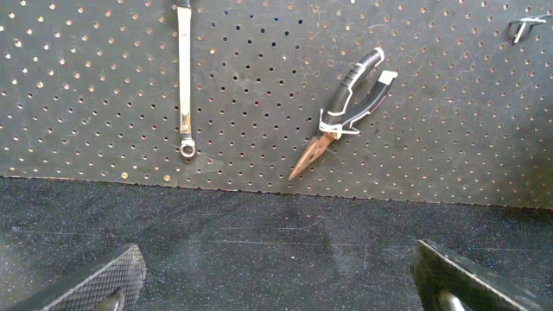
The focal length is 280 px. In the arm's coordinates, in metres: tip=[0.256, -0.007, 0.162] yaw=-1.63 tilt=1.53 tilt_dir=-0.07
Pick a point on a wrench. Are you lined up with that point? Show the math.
Wrench: pixel (184, 78)
Going straight down, the gripper lands: below the image
Gap right in the image ≈ -0.101 m
Gap up in the image ≈ 0.241 m
Image right, in the arm's axes = (cos(yaw), sin(yaw)) = (cos(-1.63), sin(-1.63)) = (-0.059, -0.998)
Image up, in the arm's axes = (-sin(yaw), cos(yaw)) = (0.998, -0.059)
Move = gap right × image right + gap up × image up = -0.101 × (-0.059, -0.998) + 0.241 × (0.998, -0.059) = (0.246, 0.087) m
New position = tip + move = (0.256, -0.007) + (0.246, 0.087) = (0.502, 0.080) m
Distance to move = √(0.246² + 0.087²) = 0.261 m
Lined up (within 0.02 m)? 0.261 ≥ 0.02, so no
